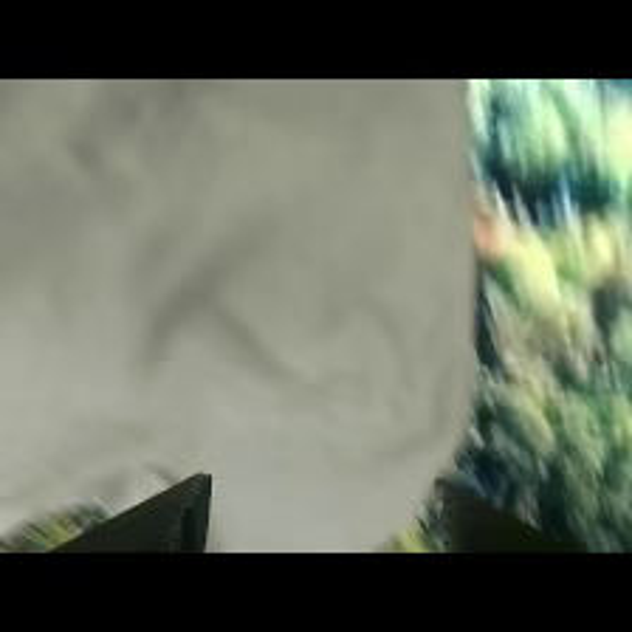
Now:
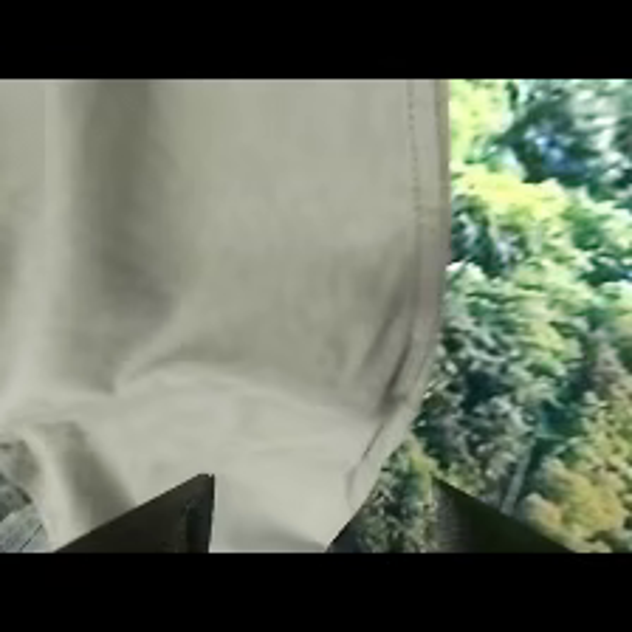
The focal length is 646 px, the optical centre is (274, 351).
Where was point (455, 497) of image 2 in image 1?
on the gripper
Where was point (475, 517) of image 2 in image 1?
on the gripper
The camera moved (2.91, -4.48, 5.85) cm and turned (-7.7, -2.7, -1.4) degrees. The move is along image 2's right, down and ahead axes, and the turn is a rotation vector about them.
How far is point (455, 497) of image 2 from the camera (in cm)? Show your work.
Match in image 1: it moves with the camera, so can't triangulate
Estimated depth ≈ 16.6 cm
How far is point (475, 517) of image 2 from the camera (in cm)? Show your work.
Match in image 1: it moves with the camera, so can't triangulate
Estimated depth ≈ 15.1 cm
